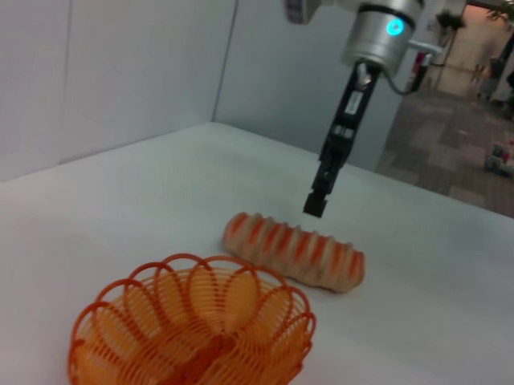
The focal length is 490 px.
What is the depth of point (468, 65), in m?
4.729
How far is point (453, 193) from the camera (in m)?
2.549
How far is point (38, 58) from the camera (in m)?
0.496
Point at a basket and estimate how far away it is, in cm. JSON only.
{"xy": [193, 329], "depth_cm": 34.2}
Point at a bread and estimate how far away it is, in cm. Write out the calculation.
Position in the image: (296, 249)
Edge pixels: (224, 231), (364, 274)
Size in the image = sqrt((364 - 224)^2 + (274 - 231)^2) = 146 px
Physical size ≈ 13.4 cm
Depth = focal length * physical size / size in the image = 490 * 13.4 / 146 = 45.0 cm
